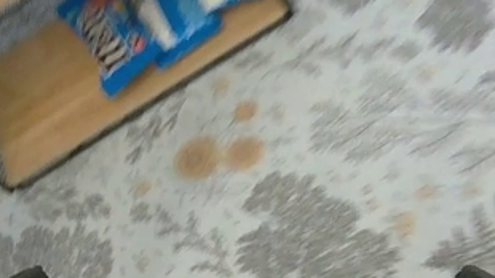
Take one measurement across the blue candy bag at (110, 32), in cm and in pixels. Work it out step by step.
True span ≈ 4.8 cm
Endpoints: (87, 47), (133, 18)
Apparent span = √((133 − 87)² + (47 − 18)²) = 54 px
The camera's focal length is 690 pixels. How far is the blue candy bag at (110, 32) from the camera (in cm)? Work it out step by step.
Depth = focal length × true span / apparent span = 690 × 4.8 / 54 = 61.3 cm
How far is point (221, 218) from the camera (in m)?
0.532
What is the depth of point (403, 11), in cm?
54.5
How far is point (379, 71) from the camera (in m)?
0.532
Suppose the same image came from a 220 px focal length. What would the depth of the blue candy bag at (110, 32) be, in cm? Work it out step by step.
Depth = focal length × true span / apparent span = 220 × 4.8 / 54 = 19.6 cm
